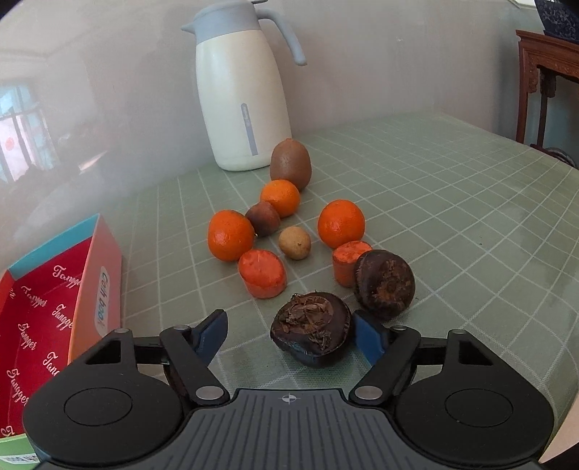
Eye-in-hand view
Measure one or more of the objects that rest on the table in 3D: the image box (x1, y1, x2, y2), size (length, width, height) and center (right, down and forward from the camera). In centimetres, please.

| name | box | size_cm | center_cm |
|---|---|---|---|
| dark brown water chestnut | [270, 292, 352, 367] | [3.8, 3.6, 3.0] | [1.5, 5.4, 14.1] |
| orange carrot piece | [238, 249, 287, 299] | [2.9, 2.6, 2.6] | [-1.8, 2.9, 18.8] |

